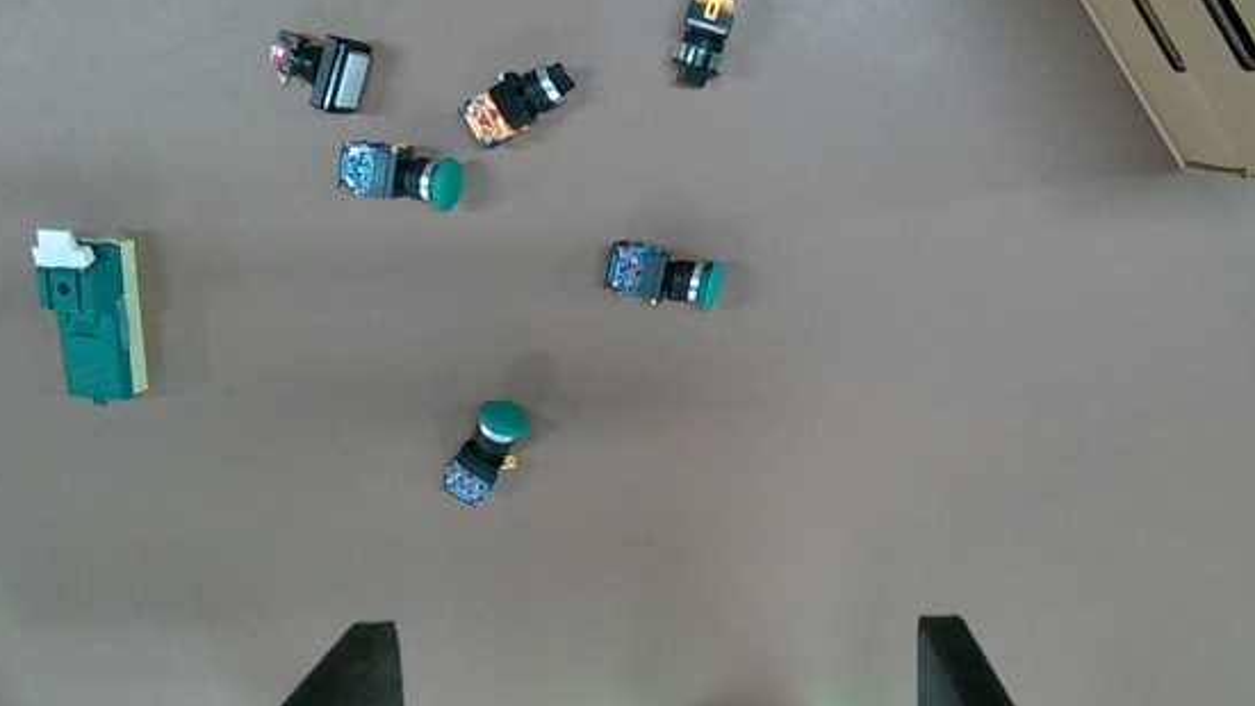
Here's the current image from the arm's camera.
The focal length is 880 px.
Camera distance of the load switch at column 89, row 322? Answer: Close to 63.9 cm.
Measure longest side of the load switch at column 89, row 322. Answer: Looks like 12.8 cm.
